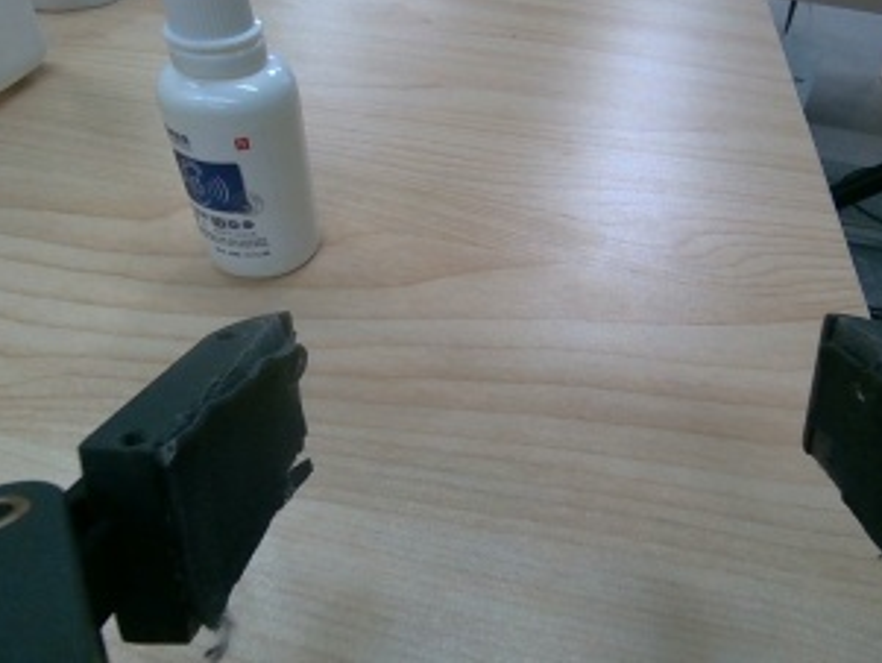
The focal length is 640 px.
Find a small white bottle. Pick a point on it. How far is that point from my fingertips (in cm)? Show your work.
Where the fingertips would meet: pixel (553, 347), depth ≈ 11.2 cm
Small white bottle: pixel (230, 101), depth ≈ 13.5 cm
Ahead = object depth − fingertip depth = 13.5 − 11.2 = 2.3 cm
Right of the fingertips ≈ -6.7 cm
Down from the fingertips ≈ -5.1 cm
Total distance = √(ahead² + right² + down²) = √(2.3² + (-6.7)² + (-5.1)²) = 8.7 cm
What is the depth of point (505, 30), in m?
0.298
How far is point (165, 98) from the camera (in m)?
0.138
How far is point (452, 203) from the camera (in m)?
0.199
